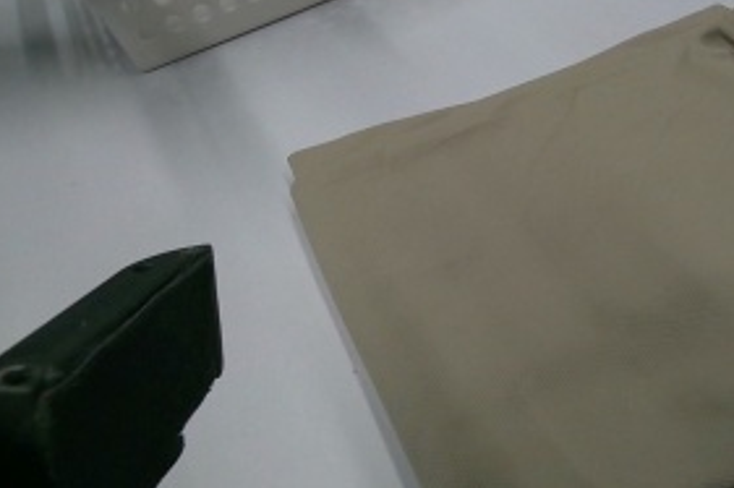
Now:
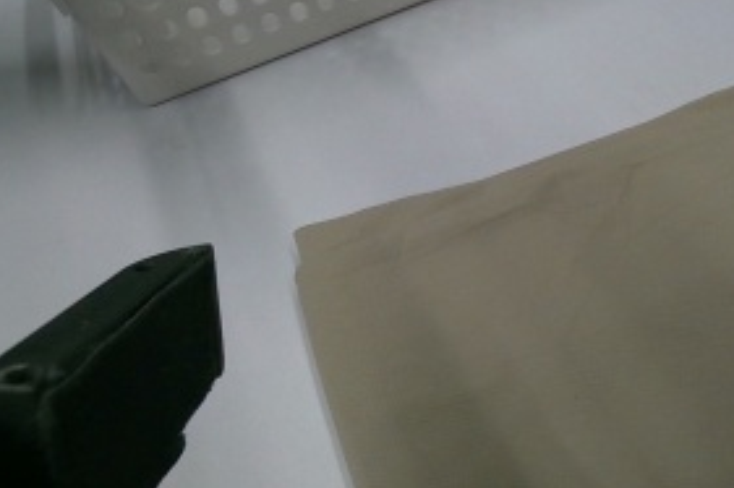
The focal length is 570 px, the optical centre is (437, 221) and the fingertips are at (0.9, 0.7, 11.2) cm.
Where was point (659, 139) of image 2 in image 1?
[598, 69]
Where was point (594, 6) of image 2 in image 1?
out of view
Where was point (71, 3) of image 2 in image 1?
out of view
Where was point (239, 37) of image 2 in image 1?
[226, 6]
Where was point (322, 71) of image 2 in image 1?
[302, 36]
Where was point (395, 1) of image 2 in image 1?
out of view
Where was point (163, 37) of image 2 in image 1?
[158, 5]
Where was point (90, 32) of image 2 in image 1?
[91, 0]
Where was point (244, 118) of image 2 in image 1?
[233, 77]
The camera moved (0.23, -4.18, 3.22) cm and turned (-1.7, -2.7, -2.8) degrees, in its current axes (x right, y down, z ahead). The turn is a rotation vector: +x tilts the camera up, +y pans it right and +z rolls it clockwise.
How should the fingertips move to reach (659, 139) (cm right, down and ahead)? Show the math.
In image 1: (598, 69)
Lens distortion: small
Corrected for the turn = (598, 69) rotated by (1.7, 2.7, 2.8) degrees = (637, 57)
Disparity in y = 57 - 139 = -82 px
Pixels from centre = 57 - 221 = -164 px
Depth = (focal length * move down - pixels from centre * move ahead) / disparity = (570 * (-4.18) - (-164) * 3.22) / (-82) = (-2382.6 - (-528.08)) / (-82) = -1854.52 / (-82) = 22.6 cm
Right of the camera = (x - centre x) * depth / focal length = (659 - 437) * 22.6 / 570 = 8.8 cm
Down from the camera = (y - centre y) * depth / focal length = (139 - 221) * 22.6 / 570 = -3.3 cm
From the fingertips = (right, down, depth) - fingertips = (8.8, -3.3, 22.6) - (0.9, 0.7, 11.2) = (7.9, -4.0, 11.4) cm
Would closing now pinch that exact spot? no
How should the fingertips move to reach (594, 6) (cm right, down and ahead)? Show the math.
In image 1: out of view, so can't triangulate
Estimated depth: about 29.7 cm
Right of the camera = (x - centre x) * depth / focal length = (594 - 437) * 29.7 / 570 = 8.2 cm
Down from the camera = (y - centre y) * depth / focal length = (6 - 221) * 29.7 / 570 = -11.2 cm
From the fingertips = (right, down, depth) - fingertips = (8.2, -11.2, 29.7) - (0.9, 0.7, 11.2) = (7.3, -11.9, 18.5) cm
Would closing now pinch that exact spot? no
